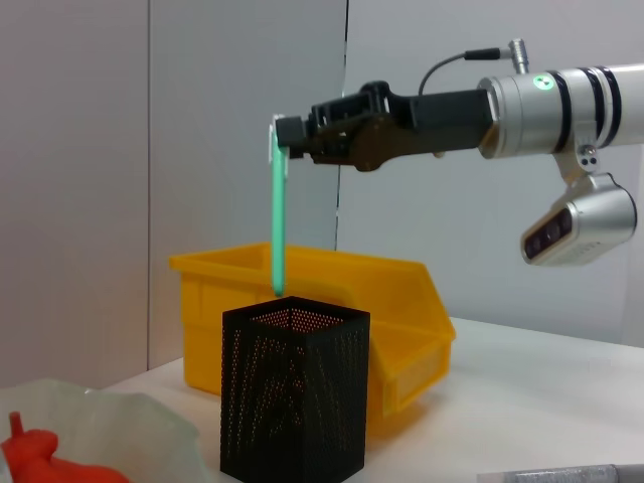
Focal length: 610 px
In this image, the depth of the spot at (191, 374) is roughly 55cm.
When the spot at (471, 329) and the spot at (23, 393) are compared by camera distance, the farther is the spot at (471, 329).
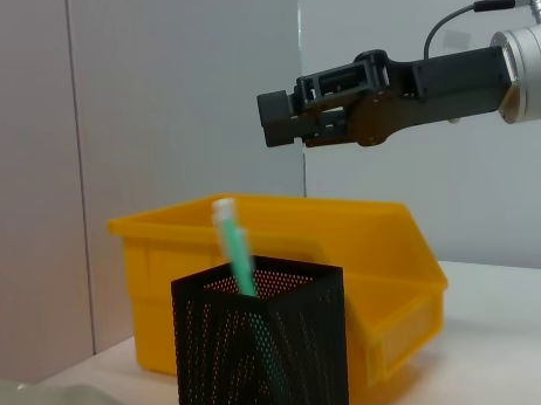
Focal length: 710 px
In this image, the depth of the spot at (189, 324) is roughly 39cm.
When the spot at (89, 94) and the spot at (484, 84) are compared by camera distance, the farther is the spot at (89, 94).
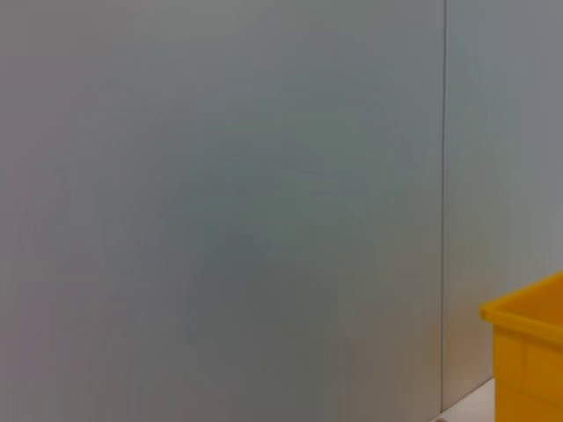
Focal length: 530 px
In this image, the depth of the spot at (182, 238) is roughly 29cm.
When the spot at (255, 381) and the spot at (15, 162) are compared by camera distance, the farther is the spot at (255, 381).
